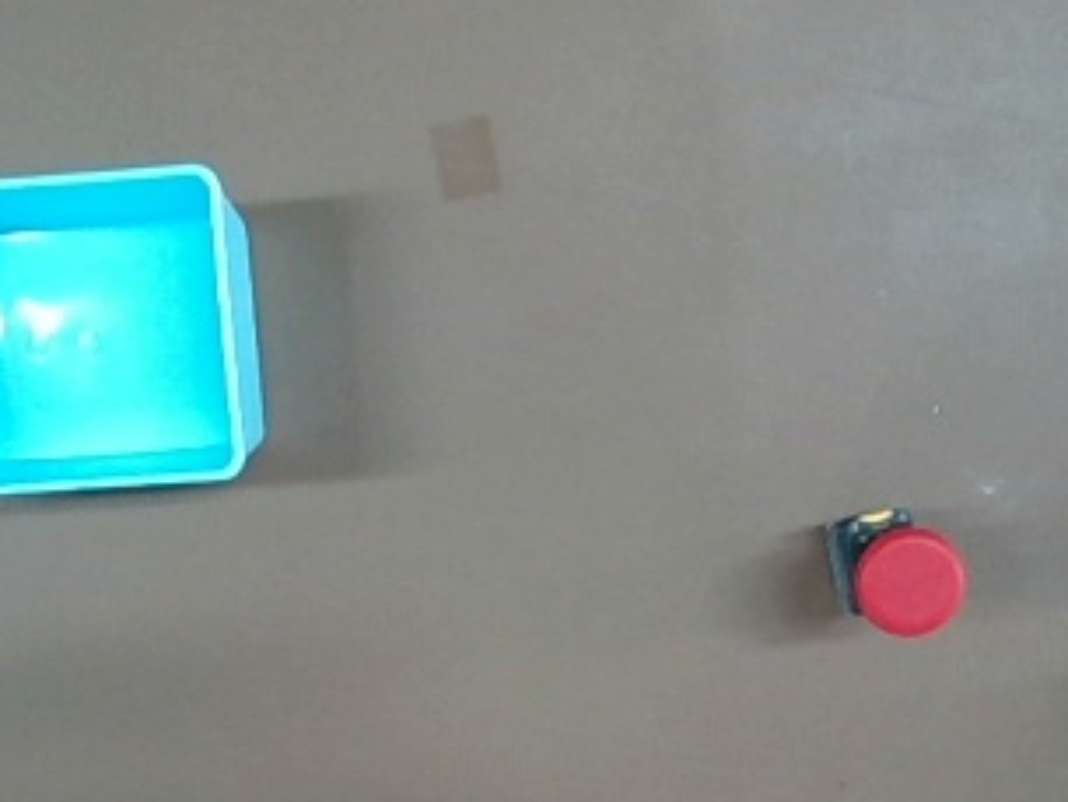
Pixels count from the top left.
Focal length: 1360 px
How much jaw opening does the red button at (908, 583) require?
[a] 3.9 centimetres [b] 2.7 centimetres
a
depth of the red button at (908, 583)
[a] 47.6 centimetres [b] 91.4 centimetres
a
